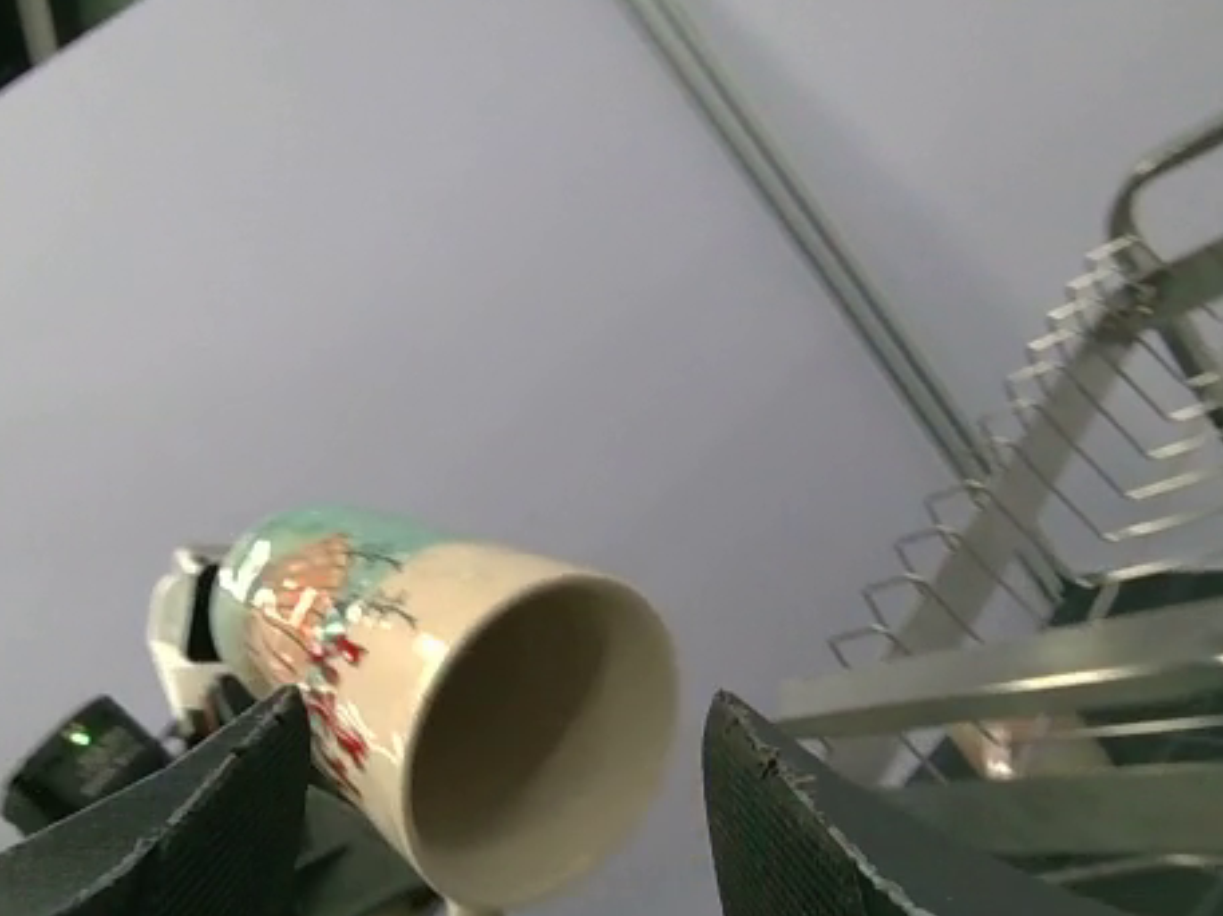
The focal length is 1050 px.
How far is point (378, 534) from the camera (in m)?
0.302
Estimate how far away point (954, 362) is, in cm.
98.2
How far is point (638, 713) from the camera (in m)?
0.279
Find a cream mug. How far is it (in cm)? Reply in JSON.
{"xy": [485, 684], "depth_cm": 30.7}
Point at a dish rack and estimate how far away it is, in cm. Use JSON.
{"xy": [1111, 665], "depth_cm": 21.8}
